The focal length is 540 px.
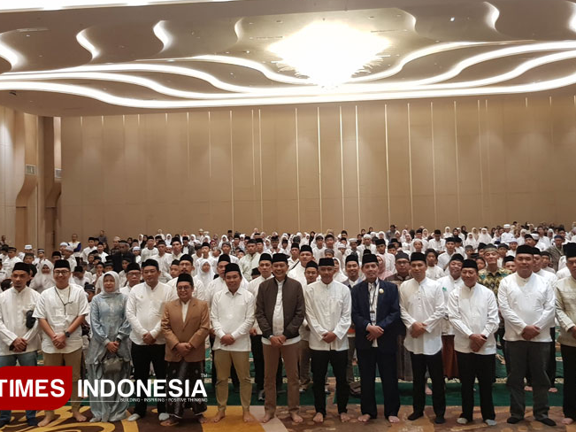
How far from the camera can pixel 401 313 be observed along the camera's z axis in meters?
5.17

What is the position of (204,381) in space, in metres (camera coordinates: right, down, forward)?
(-1.00, 1.98, 6.43)

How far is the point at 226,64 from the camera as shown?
12765mm

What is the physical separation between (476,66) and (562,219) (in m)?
8.76

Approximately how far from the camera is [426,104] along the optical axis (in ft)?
65.4

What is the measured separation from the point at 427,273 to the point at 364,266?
2.32 metres

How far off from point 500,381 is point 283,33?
7.51 meters

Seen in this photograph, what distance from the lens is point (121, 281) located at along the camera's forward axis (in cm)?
816

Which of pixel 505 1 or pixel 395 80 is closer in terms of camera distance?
pixel 505 1

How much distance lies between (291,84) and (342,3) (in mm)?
7112

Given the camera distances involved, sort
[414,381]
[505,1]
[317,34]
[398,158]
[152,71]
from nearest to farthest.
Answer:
[414,381], [505,1], [317,34], [152,71], [398,158]

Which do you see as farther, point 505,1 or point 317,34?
point 317,34

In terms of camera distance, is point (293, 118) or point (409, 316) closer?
point (409, 316)

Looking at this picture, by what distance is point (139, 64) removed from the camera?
12.7 metres

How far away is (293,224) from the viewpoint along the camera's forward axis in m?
20.3

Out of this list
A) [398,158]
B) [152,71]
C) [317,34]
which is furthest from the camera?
[398,158]

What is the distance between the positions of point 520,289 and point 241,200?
628 inches

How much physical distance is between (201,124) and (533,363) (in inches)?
683

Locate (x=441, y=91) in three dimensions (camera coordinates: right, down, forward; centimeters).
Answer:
(468, -380, 1642)

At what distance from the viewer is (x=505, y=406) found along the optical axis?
530cm

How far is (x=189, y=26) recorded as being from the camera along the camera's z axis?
31.0 feet

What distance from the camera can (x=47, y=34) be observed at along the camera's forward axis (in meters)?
9.26

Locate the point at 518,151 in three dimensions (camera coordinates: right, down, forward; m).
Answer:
(8.43, -2.35, 19.69)
